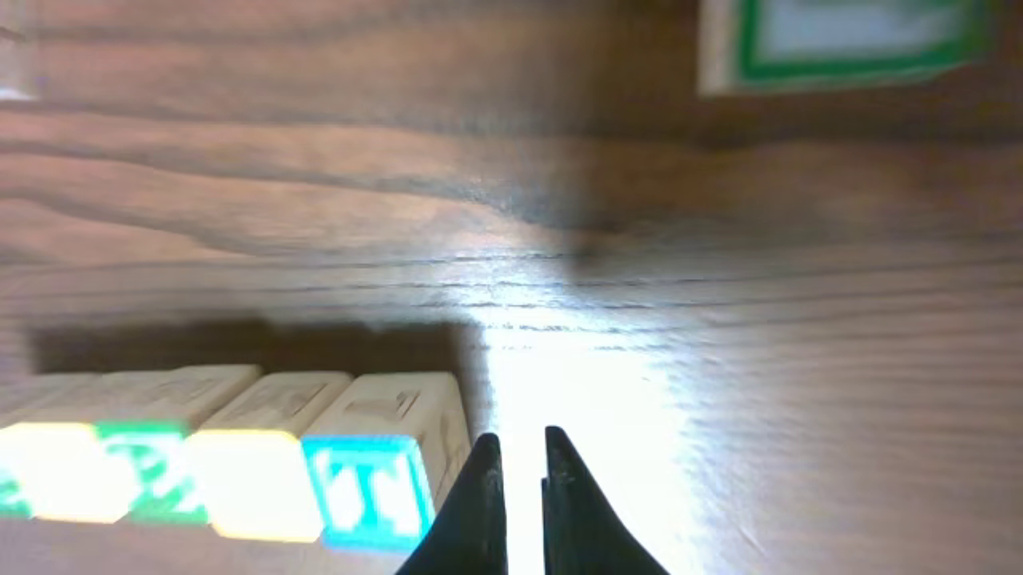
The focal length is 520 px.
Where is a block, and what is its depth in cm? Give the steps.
Location: (246, 457)
Endpoints: (244, 537), (276, 374)
Span in pixels = √((276 − 244)² + (537 − 374)²) = 166 px
Actual span ≈ 4.1 cm
Depth = focal length × actual span ÷ span in pixels = 520 × 4.1 ÷ 166 = 12.8 cm
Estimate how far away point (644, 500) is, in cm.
13.8
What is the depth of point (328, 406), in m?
0.13
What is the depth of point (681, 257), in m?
0.12
